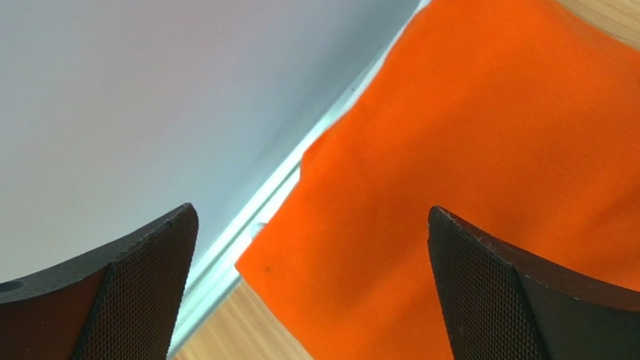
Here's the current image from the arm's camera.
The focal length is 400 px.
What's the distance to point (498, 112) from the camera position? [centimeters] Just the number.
19.3
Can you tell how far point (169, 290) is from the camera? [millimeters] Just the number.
122
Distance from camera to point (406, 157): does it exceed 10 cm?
yes
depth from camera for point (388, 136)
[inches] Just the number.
8.2
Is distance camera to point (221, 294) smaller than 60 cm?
yes
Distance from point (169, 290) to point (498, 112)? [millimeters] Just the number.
164
